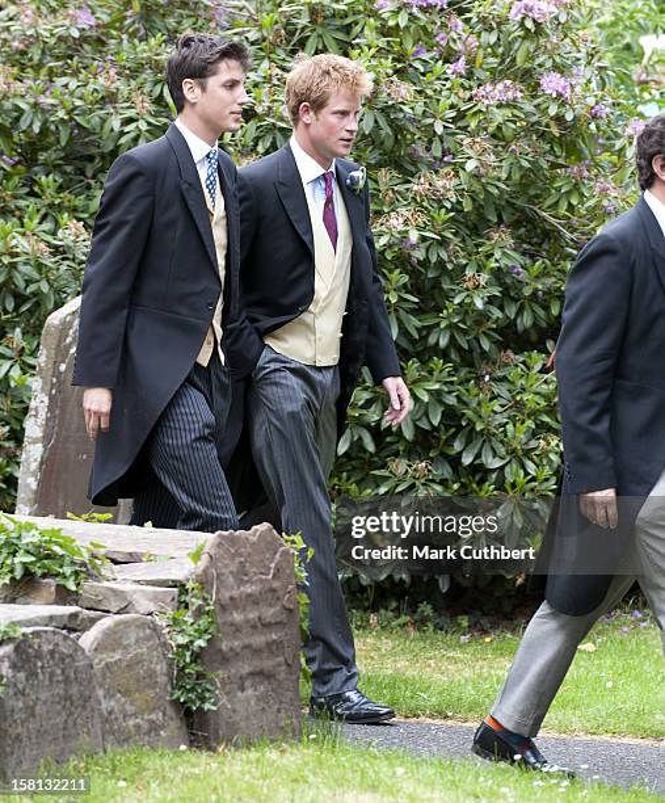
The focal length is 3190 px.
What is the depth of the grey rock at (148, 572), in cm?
941.4
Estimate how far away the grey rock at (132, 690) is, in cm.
862.5
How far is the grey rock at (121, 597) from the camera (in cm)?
918.7
